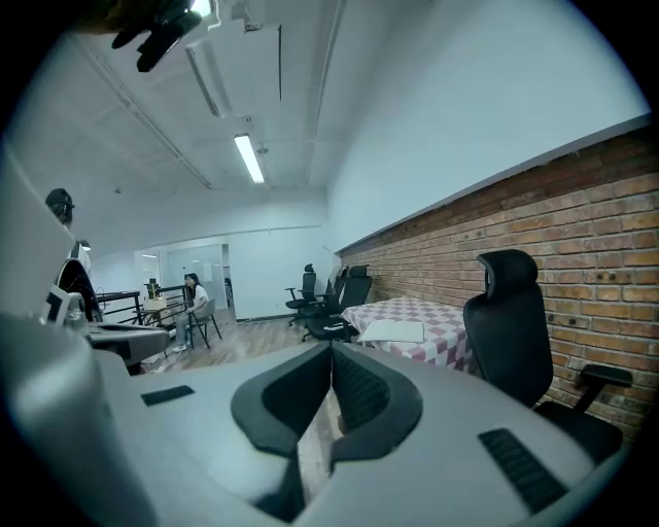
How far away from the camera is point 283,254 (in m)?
3.51

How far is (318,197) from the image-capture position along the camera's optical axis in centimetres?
372.1

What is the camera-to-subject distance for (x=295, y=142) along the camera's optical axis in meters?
2.11

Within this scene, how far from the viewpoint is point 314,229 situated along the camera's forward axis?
3670mm

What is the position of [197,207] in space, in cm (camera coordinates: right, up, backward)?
(-341.1, 143.1, -310.4)

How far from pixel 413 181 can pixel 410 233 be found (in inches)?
17.90

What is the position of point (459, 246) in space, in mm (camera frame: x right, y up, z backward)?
(806, 107, -808)

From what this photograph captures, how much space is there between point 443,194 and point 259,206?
3722 millimetres

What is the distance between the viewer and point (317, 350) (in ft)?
0.31

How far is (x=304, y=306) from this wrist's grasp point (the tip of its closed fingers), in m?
3.04

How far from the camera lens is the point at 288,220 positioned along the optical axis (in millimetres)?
3558

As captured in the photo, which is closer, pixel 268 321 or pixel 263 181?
pixel 263 181

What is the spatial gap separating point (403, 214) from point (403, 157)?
45.0 cm

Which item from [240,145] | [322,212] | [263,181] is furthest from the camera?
[322,212]

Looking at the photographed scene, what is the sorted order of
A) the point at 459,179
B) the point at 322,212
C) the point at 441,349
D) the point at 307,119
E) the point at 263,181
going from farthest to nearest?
the point at 322,212, the point at 263,181, the point at 307,119, the point at 459,179, the point at 441,349

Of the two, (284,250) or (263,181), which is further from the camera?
(284,250)

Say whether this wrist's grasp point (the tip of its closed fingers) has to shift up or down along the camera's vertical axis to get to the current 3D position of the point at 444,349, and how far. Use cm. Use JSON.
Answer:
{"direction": "down", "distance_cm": 30.9}

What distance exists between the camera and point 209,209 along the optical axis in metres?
3.18

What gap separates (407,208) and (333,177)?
7.792ft

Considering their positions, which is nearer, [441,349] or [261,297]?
[441,349]

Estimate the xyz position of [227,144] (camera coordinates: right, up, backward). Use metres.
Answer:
(-1.809, 2.071, -2.003)

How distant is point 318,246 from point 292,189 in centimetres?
158.0

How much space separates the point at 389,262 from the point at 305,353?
1687 millimetres

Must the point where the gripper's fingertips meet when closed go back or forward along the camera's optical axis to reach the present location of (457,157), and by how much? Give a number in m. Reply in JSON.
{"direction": "forward", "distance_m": 0.485}

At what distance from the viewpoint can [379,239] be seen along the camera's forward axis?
181.8cm

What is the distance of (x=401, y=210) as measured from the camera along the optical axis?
1156 mm

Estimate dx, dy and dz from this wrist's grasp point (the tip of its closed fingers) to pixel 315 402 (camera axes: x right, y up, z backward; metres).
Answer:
(-0.003, -0.041, 0.023)
